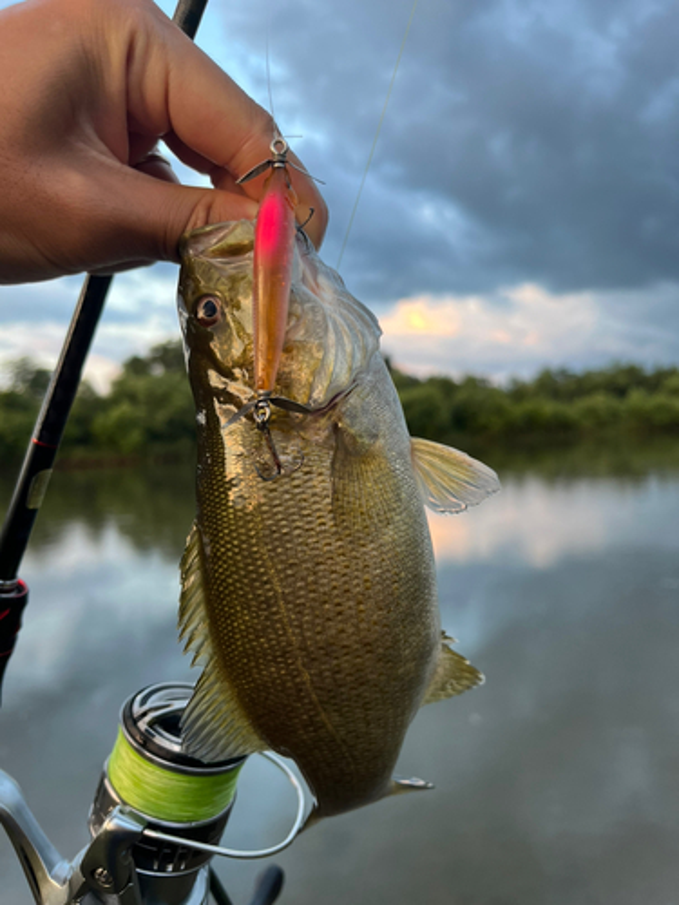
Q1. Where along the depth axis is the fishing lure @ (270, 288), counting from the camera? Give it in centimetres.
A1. Depth: 22.1 centimetres.

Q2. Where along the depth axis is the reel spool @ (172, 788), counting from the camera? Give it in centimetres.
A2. Depth: 28.2 centimetres.

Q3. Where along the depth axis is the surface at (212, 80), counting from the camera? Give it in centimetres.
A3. Depth: 27.8 centimetres.

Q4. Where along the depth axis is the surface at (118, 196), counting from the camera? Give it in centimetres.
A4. Depth: 26.5 centimetres.

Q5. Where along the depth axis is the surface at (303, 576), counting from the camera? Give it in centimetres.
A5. Depth: 26.4 centimetres.

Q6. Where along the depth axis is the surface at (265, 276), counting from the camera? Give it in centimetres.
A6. Depth: 22.1 centimetres.

